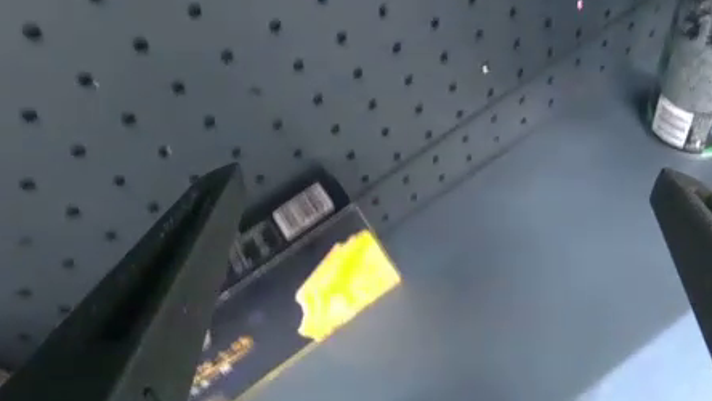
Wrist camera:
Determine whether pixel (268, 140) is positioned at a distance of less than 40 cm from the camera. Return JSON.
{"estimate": true}
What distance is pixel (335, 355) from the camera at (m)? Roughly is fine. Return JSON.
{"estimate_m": 0.35}
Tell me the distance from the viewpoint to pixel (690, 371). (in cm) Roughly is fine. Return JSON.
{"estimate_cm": 28}
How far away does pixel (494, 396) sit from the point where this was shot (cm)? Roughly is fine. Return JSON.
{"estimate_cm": 30}
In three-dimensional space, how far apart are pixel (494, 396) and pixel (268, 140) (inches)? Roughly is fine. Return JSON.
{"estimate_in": 8}
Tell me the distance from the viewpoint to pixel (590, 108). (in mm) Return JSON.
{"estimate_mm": 384}
